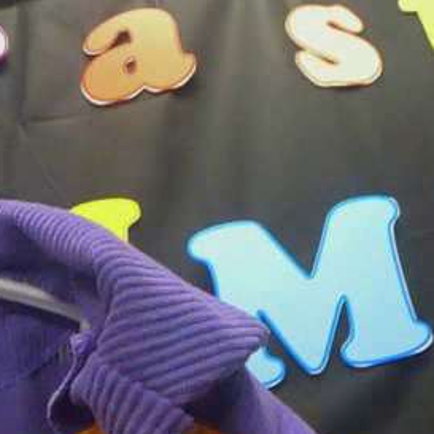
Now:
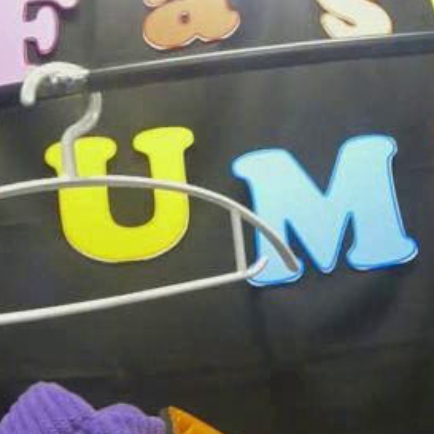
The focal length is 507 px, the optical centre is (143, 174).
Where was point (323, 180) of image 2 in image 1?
[306, 257]
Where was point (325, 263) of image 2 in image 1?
[312, 361]
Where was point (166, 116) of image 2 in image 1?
[106, 186]
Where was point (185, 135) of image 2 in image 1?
[130, 209]
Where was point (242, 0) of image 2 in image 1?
[199, 42]
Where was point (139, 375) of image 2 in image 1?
out of view
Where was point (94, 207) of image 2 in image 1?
hidden
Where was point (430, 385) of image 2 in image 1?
out of view
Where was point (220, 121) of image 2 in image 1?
[173, 190]
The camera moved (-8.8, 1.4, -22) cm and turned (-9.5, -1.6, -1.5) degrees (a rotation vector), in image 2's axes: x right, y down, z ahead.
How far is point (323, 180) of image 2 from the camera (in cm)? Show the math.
Match in image 1: (306, 257)
Lens distortion: too large to triangulate
Depth by eye ≈ 100.8 cm
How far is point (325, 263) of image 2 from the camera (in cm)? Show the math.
Match in image 1: (312, 361)
Lens distortion: too large to triangulate
Depth by eye ≈ 96.4 cm
